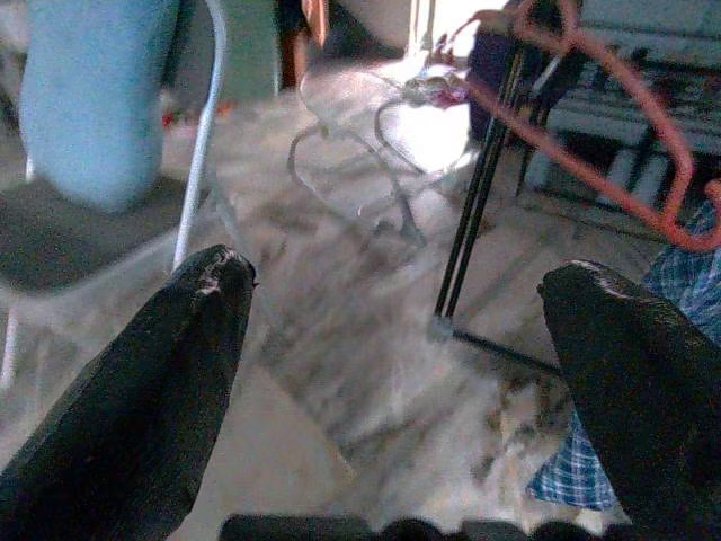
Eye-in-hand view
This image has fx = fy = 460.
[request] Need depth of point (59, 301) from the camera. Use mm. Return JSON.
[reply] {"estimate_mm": 584}
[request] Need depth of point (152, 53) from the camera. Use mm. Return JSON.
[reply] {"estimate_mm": 643}
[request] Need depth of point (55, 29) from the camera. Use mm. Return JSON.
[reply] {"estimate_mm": 658}
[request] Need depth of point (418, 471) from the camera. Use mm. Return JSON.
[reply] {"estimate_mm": 826}
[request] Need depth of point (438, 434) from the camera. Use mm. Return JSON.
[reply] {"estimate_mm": 881}
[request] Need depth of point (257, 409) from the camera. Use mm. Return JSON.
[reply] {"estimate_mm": 917}
